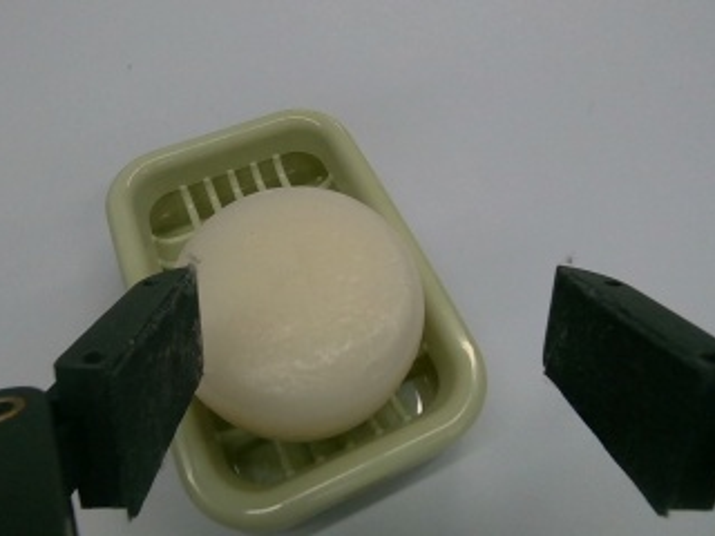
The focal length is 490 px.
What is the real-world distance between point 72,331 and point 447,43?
0.21 meters

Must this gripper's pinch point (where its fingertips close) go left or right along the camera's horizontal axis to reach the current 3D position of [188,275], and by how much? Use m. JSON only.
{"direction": "left", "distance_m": 0.032}

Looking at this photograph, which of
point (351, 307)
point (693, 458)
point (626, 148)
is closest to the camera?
point (693, 458)

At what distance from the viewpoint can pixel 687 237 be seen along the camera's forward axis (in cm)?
19.7

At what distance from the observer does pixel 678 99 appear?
9.11 inches

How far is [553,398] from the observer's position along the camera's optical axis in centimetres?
16.3

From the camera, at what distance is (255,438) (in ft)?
0.46

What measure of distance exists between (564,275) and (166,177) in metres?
0.13

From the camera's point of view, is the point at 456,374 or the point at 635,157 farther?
the point at 635,157

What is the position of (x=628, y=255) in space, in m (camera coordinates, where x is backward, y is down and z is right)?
(-0.191, -0.005, 0.102)

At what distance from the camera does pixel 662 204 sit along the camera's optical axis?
8.00 inches

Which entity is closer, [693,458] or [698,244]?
[693,458]

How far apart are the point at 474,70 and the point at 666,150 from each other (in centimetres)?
9.0

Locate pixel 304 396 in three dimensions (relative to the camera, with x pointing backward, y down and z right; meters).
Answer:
(-0.113, 0.030, -0.012)

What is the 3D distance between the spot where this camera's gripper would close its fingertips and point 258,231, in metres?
0.04

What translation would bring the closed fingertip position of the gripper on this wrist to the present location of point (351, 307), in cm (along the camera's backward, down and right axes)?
(-0.5, 0.2, -0.3)

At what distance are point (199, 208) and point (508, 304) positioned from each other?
0.379 ft

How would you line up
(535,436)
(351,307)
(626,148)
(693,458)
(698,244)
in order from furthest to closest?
(626,148) → (698,244) → (535,436) → (351,307) → (693,458)

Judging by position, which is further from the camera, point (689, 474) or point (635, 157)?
point (635, 157)

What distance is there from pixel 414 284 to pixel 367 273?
0.01 meters

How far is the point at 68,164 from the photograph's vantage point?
192mm

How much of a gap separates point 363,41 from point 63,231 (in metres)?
0.16

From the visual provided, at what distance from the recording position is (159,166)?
15.7 cm

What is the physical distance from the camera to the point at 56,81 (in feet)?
0.69

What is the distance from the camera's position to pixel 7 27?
0.23 metres

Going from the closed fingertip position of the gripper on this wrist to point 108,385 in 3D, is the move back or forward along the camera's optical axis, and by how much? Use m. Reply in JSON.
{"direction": "back", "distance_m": 0.053}

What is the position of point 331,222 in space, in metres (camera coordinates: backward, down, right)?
(-0.128, -0.012, -0.007)
